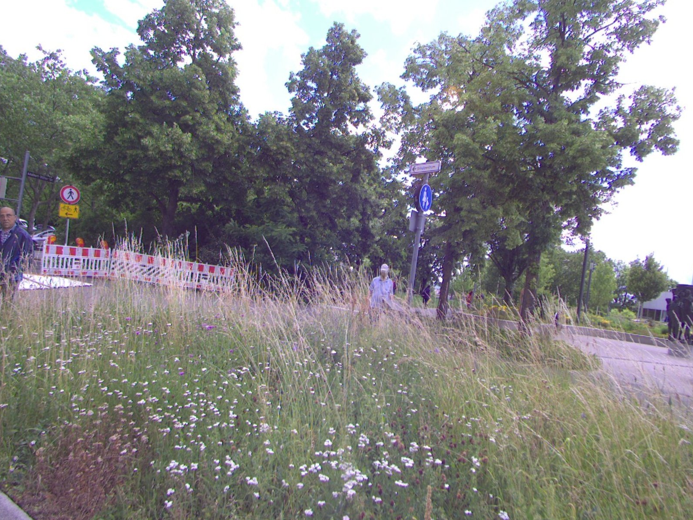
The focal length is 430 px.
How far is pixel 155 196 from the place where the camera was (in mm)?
18574

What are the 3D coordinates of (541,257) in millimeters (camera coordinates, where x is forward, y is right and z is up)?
(11968, 5510, 74)

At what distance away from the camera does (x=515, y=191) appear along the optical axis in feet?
39.3

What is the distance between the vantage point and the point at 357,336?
5.31 meters

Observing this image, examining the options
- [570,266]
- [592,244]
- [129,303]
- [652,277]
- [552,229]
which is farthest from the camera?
[570,266]

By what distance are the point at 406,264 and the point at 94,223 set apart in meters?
32.0

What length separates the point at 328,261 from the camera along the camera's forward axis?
72.2 feet

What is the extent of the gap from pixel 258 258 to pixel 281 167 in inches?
151

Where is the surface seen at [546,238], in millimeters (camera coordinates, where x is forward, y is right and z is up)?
(11620, 5487, 581)

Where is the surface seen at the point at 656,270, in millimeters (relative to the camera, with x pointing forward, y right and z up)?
(30714, 22703, -721)

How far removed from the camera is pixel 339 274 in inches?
808

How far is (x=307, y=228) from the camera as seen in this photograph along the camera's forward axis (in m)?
19.4

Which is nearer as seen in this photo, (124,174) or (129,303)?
(129,303)

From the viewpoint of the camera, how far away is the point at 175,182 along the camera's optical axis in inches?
740

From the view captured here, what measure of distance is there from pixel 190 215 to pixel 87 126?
5559mm

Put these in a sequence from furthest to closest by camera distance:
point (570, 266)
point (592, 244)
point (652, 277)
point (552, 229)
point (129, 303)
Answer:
point (570, 266)
point (652, 277)
point (592, 244)
point (552, 229)
point (129, 303)

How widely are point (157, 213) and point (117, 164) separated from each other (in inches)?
223

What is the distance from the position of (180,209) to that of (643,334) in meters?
27.9

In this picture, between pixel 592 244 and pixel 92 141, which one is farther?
pixel 592 244

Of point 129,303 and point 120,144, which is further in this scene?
point 120,144

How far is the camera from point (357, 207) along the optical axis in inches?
733

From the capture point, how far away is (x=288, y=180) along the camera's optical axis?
1799cm

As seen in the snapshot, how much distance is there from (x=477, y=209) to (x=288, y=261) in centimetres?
837
